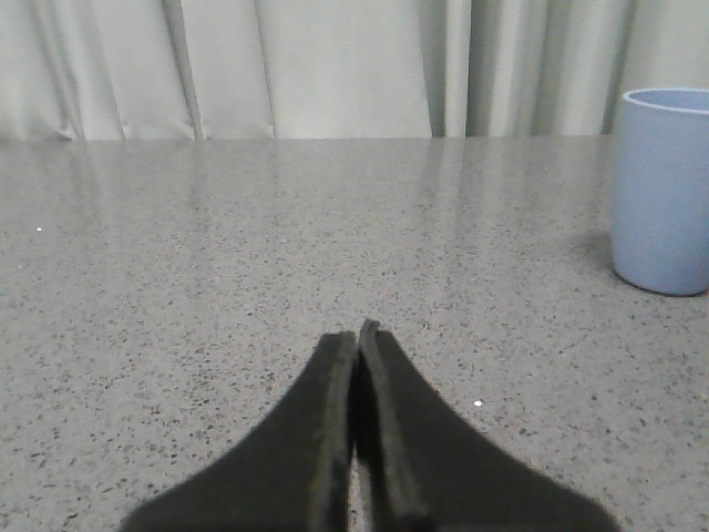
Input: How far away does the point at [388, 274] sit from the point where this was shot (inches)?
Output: Roughly 13.4 in.
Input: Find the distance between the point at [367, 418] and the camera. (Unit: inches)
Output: It's roughly 3.8 in from the lens.
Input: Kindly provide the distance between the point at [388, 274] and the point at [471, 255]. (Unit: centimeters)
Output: Around 6.3 cm, point to point.
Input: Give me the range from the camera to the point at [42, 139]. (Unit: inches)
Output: Approximately 26.1 in.
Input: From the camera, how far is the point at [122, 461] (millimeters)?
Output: About 204 mm.
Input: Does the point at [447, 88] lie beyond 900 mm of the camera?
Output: no
